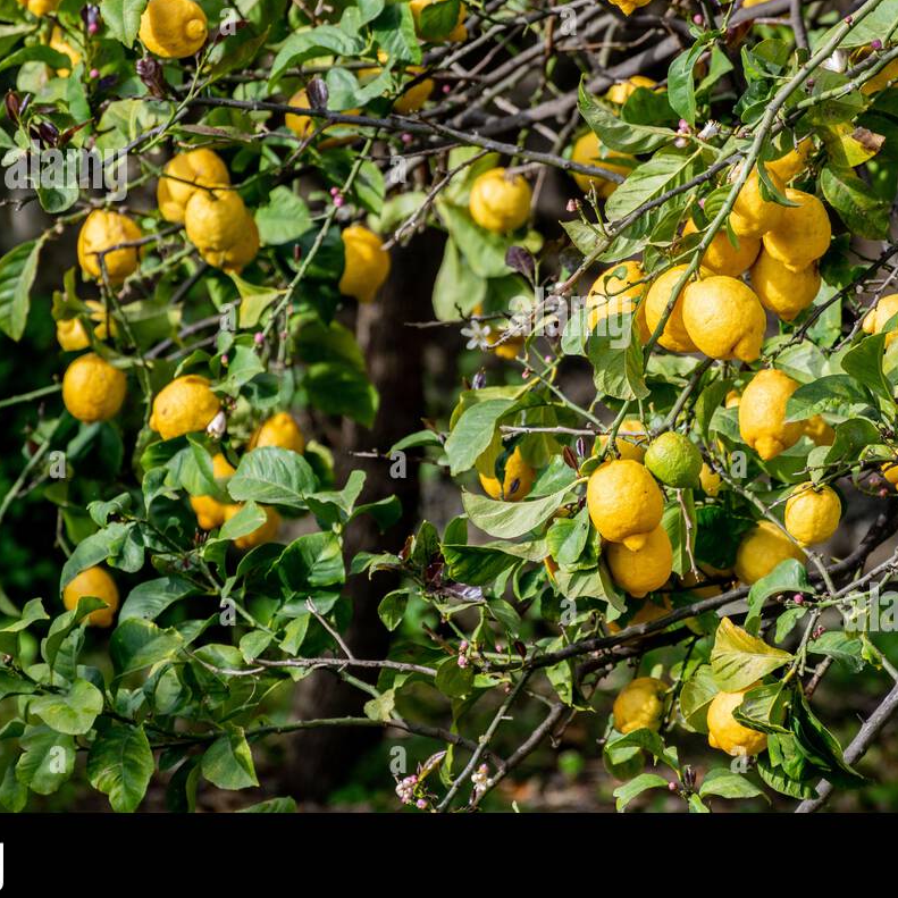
The green leaf at x=10, y=288 is how far from the camera?
A) 7 ft B) 4 ft
A
